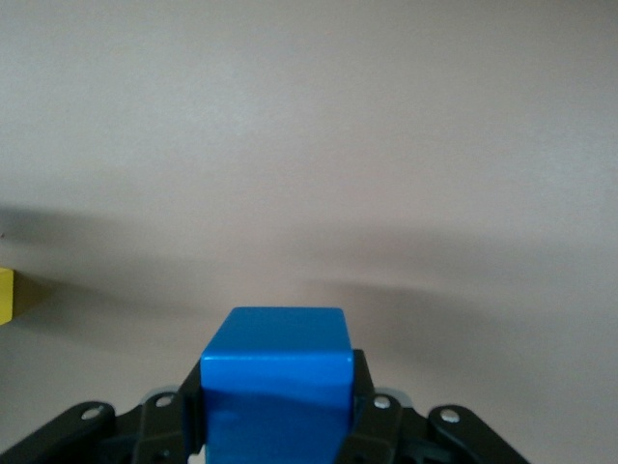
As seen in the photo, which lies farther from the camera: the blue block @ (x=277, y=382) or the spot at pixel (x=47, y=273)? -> The spot at pixel (x=47, y=273)
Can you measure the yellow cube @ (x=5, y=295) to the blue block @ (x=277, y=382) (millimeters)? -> 333 mm
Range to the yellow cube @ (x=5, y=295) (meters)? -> 0.330 m
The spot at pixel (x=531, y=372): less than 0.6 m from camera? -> Yep
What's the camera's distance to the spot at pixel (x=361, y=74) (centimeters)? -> 28.8 cm
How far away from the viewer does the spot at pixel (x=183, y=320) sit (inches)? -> 13.0 in
